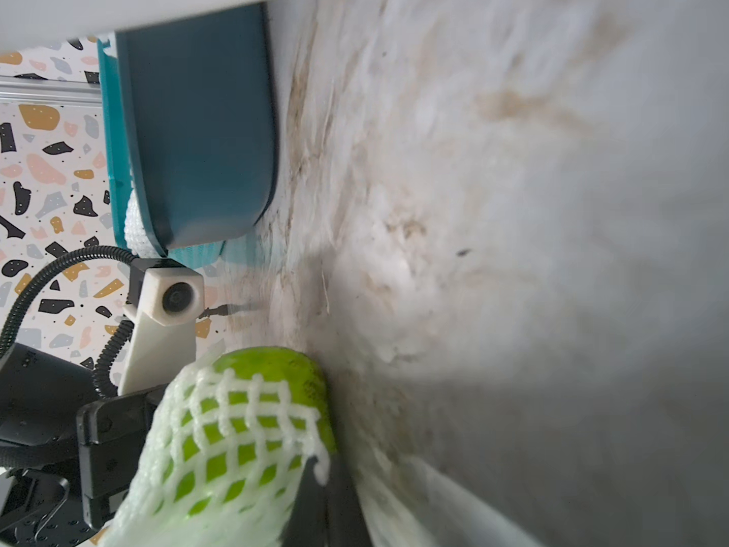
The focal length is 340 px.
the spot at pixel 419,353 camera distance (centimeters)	8.0
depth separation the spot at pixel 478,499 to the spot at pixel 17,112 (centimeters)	52.4
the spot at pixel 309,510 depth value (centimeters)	7.1
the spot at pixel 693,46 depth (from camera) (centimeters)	3.7
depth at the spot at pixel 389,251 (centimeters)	8.8
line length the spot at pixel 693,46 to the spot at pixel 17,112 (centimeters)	93.7
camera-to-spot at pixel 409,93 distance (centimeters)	7.4
